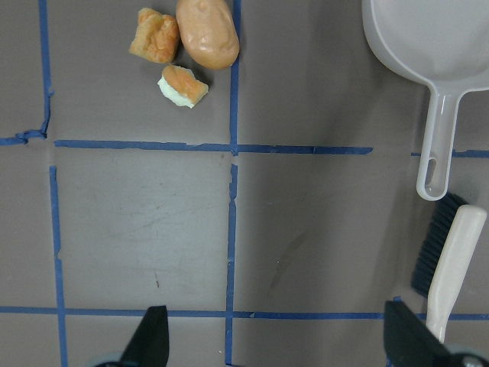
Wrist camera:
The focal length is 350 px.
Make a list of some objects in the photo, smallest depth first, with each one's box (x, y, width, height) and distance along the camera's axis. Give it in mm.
1. bread piece: [176, 0, 64, 70]; 392 mm
2. bread piece: [129, 8, 51, 55]; 407 mm
3. bread piece: [157, 65, 52, 43]; 412 mm
4. white dustpan: [362, 0, 127, 200]; 450 mm

